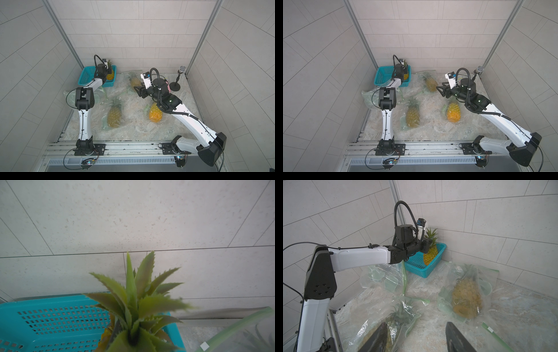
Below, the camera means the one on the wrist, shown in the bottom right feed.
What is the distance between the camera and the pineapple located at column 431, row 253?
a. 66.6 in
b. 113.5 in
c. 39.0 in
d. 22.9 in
d
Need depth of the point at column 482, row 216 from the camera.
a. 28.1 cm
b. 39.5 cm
b
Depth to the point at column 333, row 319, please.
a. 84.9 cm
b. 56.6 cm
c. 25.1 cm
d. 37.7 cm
b
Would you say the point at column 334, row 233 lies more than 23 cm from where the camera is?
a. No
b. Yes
b
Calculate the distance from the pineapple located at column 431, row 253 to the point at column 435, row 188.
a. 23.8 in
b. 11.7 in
b
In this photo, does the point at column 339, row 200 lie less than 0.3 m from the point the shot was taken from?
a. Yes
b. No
b
